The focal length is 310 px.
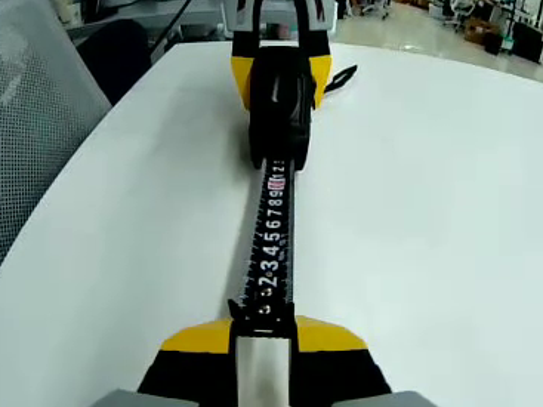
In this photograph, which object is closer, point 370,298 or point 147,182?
point 370,298

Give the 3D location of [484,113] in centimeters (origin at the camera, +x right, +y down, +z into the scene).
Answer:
(29.2, -11.5, 34.2)

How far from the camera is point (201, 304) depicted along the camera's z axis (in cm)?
17.1

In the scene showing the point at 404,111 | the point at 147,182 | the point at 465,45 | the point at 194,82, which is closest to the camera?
the point at 147,182

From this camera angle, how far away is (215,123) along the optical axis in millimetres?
304

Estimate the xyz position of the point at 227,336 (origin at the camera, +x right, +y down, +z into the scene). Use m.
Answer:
(-0.014, 0.042, 0.092)

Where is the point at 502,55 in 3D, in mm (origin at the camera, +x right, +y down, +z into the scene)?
(3306, -1989, 3169)

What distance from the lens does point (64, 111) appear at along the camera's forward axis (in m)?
0.286

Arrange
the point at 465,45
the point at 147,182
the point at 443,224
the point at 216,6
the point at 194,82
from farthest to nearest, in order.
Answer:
the point at 465,45, the point at 216,6, the point at 194,82, the point at 147,182, the point at 443,224

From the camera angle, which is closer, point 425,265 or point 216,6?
point 425,265

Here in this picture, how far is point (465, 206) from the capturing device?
0.226 metres

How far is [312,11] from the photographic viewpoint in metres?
0.227

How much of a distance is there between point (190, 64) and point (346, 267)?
37.8cm

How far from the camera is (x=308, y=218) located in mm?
219

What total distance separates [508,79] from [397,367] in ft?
2.009

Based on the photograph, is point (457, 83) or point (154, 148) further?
point (457, 83)

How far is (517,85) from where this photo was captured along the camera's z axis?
0.441 meters

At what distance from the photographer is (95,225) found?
0.681 ft

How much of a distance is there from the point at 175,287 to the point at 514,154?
0.367 metres

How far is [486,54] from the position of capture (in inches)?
121.14

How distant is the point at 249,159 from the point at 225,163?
0.021 metres

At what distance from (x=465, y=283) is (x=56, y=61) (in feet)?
1.440

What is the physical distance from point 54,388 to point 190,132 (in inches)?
9.80
